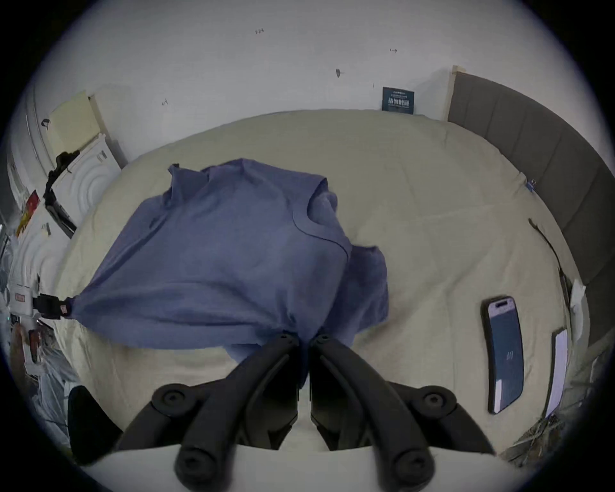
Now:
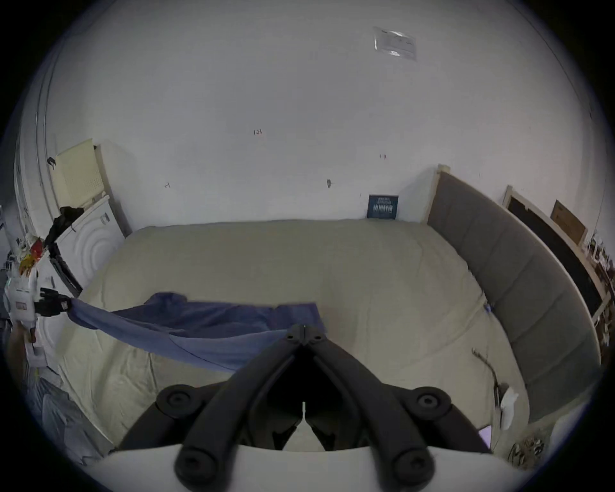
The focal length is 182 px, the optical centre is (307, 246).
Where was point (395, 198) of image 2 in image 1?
[411, 93]
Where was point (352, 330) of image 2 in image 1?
[382, 163]
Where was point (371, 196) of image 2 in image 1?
[385, 88]
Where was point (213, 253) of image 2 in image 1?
[212, 139]
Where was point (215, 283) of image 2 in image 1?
[210, 154]
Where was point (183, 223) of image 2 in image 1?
[183, 138]
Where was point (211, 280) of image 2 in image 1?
[206, 153]
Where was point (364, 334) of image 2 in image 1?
[399, 168]
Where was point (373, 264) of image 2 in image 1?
[395, 128]
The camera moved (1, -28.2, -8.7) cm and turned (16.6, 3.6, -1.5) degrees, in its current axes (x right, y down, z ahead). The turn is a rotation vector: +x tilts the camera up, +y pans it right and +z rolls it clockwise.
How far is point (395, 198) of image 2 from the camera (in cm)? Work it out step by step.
Match in image 1: (411, 93)
Lens distortion: too large to triangulate
Depth by eye ≈ 91.5 cm
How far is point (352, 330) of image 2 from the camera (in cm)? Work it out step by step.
Match in image 1: (382, 163)
Lens distortion: too large to triangulate
Depth by eye ≈ 44.0 cm
